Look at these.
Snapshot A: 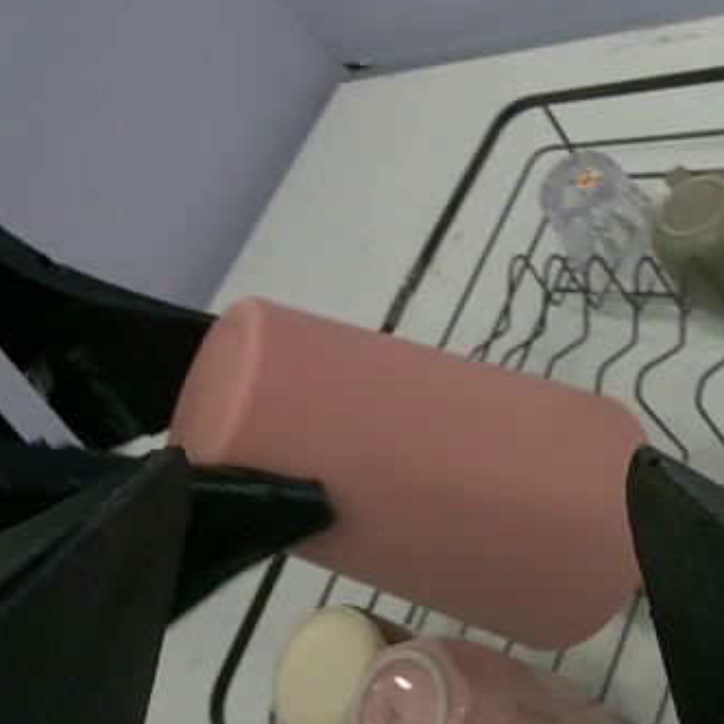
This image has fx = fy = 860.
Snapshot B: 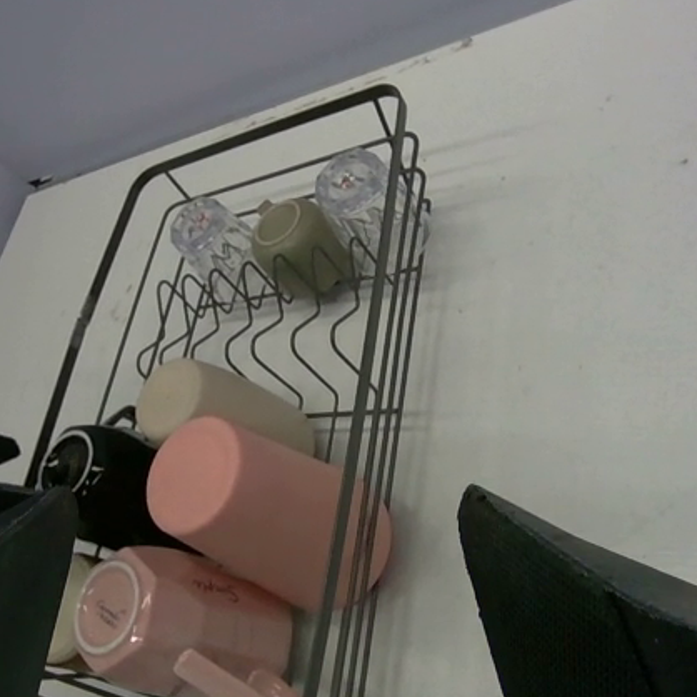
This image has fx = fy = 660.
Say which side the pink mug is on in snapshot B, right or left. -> left
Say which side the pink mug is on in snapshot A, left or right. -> right
